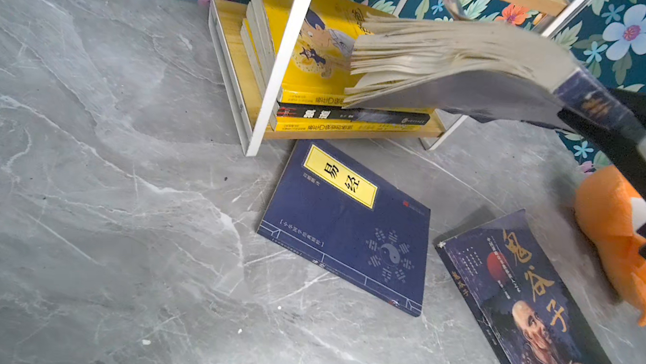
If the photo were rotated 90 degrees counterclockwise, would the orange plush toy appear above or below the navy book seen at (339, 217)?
Above

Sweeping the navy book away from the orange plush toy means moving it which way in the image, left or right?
Left

